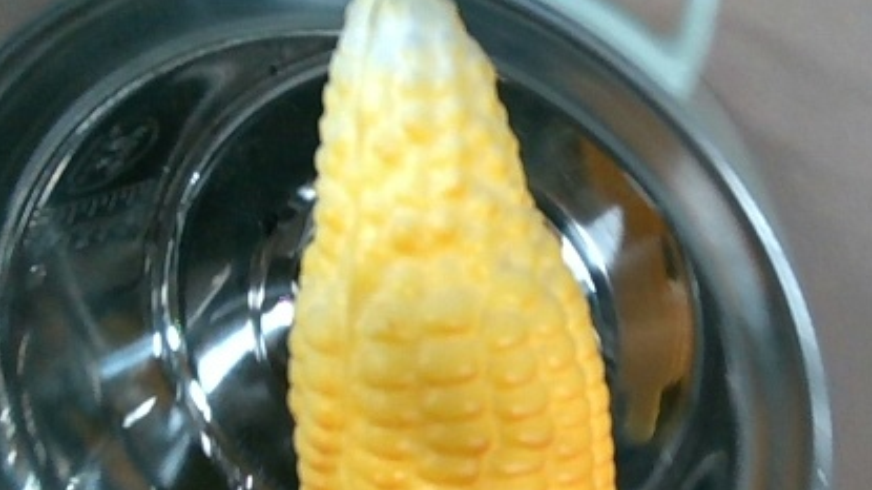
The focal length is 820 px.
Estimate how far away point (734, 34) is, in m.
0.28
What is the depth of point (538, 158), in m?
0.21
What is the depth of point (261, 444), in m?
0.27
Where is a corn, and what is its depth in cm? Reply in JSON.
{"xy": [446, 364], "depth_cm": 9.5}
